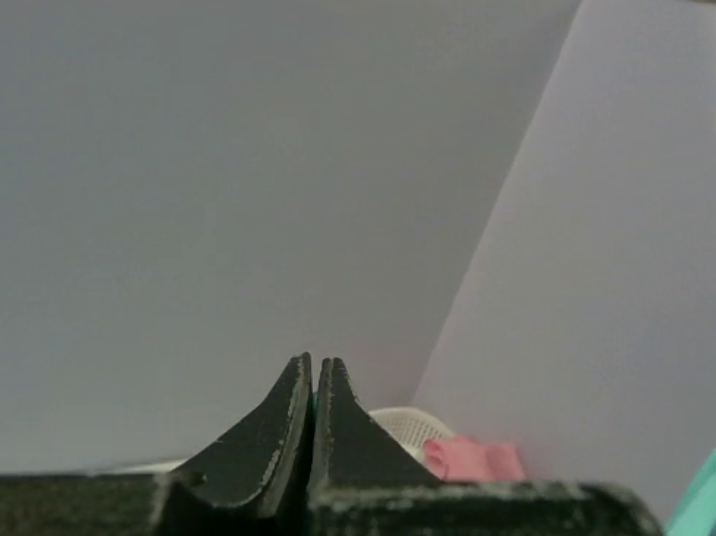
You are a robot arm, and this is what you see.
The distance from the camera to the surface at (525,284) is 104.9 centimetres.
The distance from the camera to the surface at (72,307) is 74.1 centimetres.
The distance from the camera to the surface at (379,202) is 94.6 centimetres.
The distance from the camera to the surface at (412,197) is 98.4 centimetres.
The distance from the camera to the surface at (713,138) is 80.2 centimetres.
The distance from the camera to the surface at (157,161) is 71.3 centimetres.
